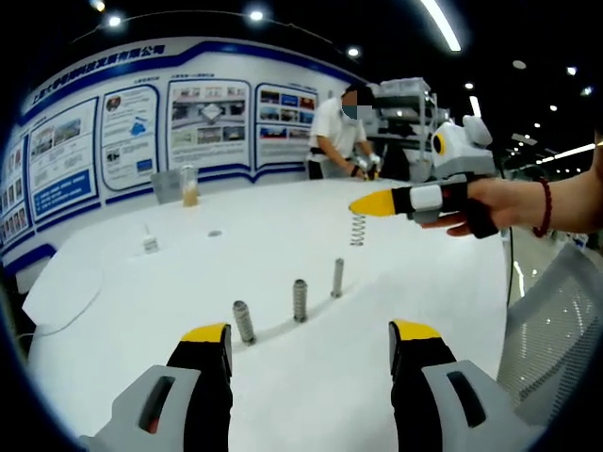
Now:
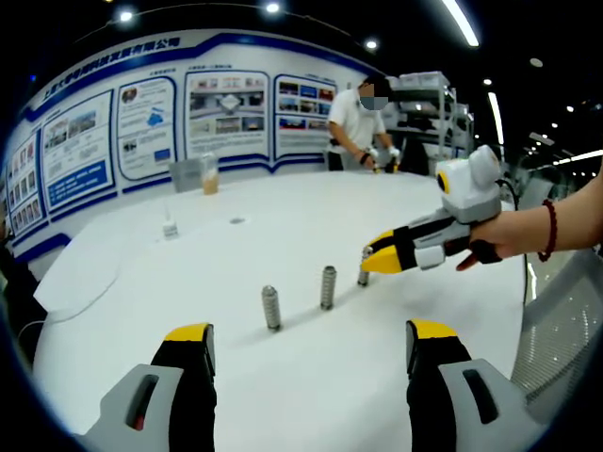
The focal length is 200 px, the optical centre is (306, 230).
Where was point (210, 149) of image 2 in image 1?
[192, 159]
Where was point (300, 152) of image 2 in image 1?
[280, 161]
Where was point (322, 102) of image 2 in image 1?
[303, 110]
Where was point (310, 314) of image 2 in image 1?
[284, 327]
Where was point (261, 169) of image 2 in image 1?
[242, 179]
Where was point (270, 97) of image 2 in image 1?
[252, 106]
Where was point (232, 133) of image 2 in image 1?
[213, 143]
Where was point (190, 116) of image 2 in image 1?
[172, 125]
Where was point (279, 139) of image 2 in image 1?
[260, 149]
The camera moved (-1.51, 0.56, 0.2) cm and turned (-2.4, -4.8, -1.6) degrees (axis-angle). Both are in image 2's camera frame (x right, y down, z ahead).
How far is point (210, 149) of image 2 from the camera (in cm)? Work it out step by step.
In image 1: (192, 159)
Lens distortion: too large to triangulate
Estimated depth ≈ 180.3 cm
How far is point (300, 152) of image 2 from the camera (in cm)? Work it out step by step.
In image 1: (280, 161)
Lens distortion: small
Corrected for the turn = (280, 161) rotated by (2.4, 4.8, 1.6) degrees = (299, 152)
Disparity in x = 299 - 300 = -1 px, too small to triangulate
Estimated depth ≈ 241.8 cm
